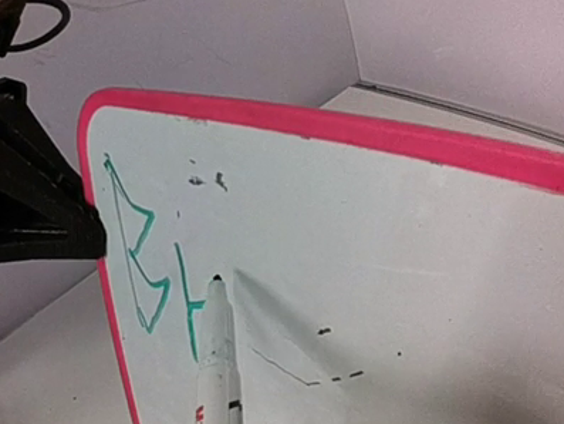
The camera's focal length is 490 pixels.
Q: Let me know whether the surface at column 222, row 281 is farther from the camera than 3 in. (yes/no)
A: Yes.
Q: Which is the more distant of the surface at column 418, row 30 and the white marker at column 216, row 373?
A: The surface at column 418, row 30.
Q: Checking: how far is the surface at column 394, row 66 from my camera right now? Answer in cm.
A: 73.6 cm.
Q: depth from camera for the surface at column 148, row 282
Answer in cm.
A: 17.2 cm.
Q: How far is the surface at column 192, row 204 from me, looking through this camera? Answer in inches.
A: 5.5 in.
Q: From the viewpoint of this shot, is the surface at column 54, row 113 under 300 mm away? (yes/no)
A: No.
